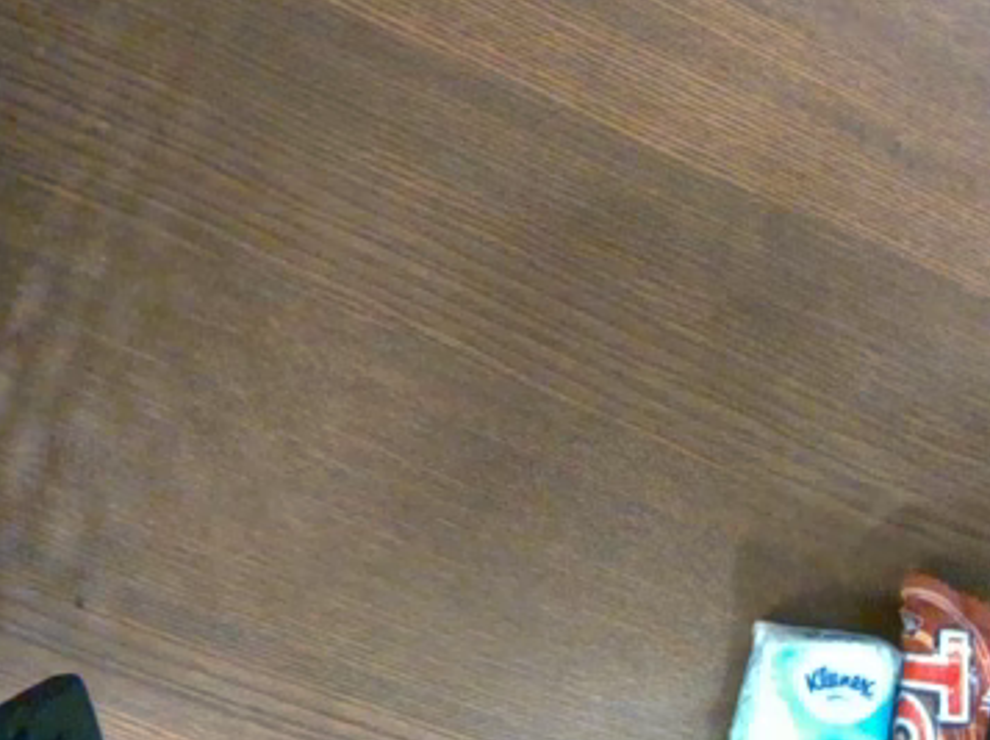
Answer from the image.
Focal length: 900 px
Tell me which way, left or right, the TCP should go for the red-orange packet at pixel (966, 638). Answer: Right, I think.
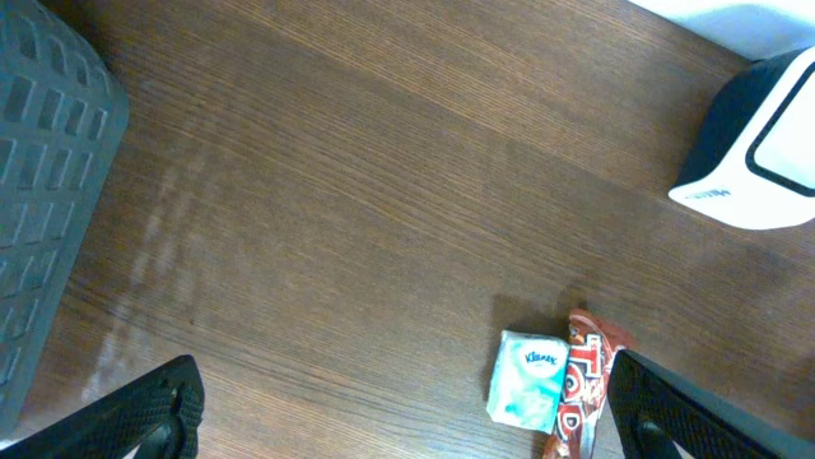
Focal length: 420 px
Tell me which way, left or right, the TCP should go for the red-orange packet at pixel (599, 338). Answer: Right, I think.
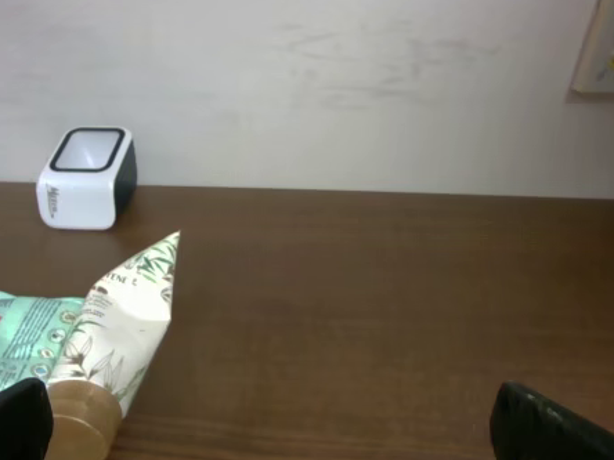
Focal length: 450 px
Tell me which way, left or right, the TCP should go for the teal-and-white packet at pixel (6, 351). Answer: Left, I think.
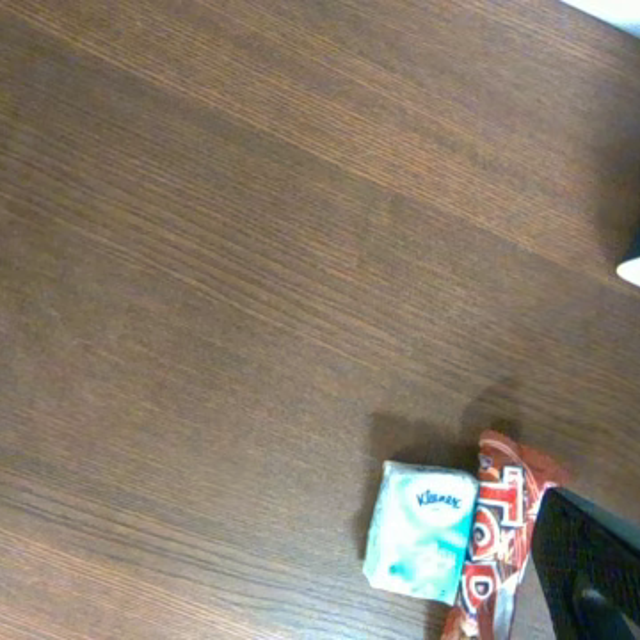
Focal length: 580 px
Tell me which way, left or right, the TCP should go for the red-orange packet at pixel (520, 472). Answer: Right, I think.
